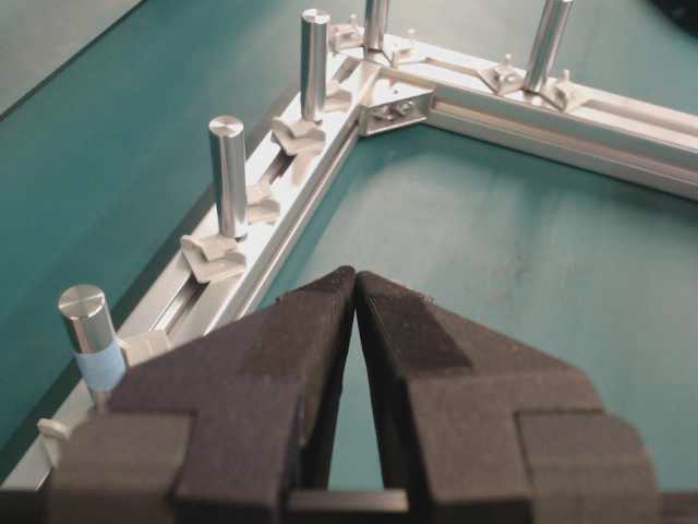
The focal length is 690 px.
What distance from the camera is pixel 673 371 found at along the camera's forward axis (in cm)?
28.1

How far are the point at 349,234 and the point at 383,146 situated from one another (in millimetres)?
71

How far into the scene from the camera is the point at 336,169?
1.136ft

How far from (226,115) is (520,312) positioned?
0.19 m

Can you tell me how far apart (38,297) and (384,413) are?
0.20m

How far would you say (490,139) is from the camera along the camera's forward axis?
14.84 inches

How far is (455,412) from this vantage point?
8.8cm

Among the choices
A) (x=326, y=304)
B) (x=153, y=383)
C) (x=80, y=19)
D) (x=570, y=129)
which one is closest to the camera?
(x=153, y=383)

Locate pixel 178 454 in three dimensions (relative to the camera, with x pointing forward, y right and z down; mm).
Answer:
(89, -20, 25)

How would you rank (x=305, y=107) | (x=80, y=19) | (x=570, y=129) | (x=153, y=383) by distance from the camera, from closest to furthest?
(x=153, y=383)
(x=305, y=107)
(x=570, y=129)
(x=80, y=19)

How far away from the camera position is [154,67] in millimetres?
412

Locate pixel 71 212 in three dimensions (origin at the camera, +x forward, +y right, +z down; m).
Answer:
(0.323, -0.124, -0.021)

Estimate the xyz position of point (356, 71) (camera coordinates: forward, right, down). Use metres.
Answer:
(0.369, 0.010, -0.099)

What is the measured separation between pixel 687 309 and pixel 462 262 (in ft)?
0.33

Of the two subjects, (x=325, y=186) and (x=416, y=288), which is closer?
(x=416, y=288)

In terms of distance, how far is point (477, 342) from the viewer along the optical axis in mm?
107

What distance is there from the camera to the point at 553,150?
0.37 m

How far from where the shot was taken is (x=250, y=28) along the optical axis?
450 millimetres

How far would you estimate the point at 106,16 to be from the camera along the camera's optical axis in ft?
1.45

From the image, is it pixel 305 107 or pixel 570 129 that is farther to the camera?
pixel 570 129

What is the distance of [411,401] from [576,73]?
399 mm

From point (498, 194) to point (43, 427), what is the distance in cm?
23.7

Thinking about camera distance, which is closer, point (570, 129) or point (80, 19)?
point (570, 129)
